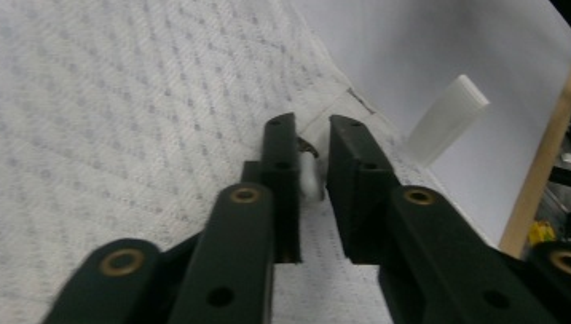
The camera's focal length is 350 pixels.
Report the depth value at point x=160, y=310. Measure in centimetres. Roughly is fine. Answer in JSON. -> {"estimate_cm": 6}
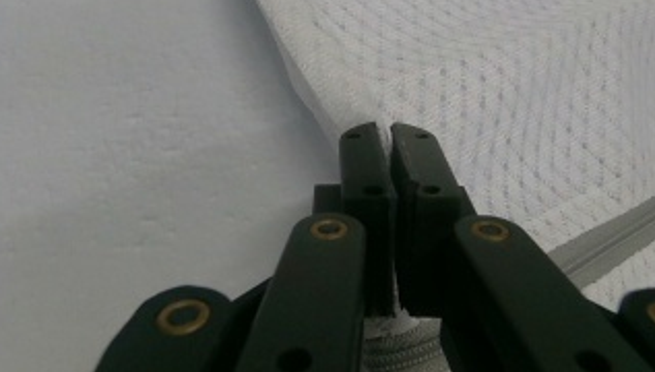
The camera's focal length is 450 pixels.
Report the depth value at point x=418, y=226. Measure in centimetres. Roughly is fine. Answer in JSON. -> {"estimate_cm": 8}
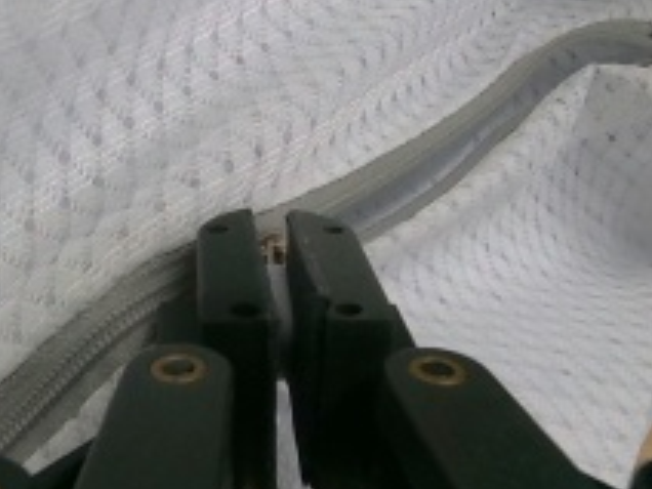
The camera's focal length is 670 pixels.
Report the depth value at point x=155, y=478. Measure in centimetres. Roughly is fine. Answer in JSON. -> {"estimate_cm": 6}
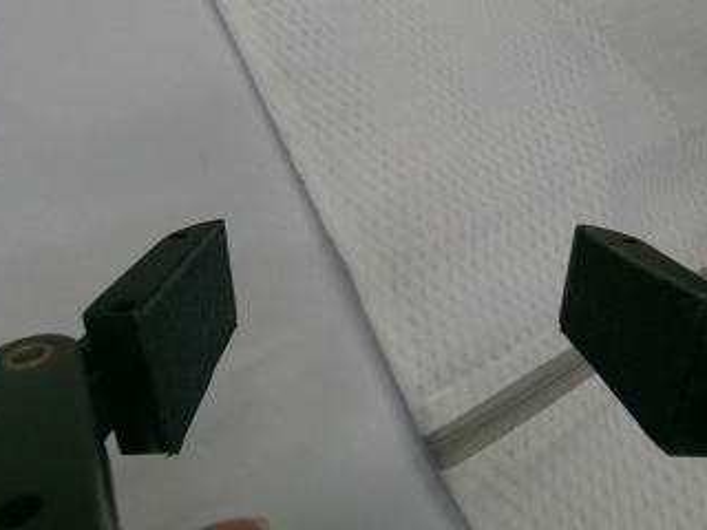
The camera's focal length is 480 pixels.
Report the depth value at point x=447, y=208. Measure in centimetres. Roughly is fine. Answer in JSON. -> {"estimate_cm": 20}
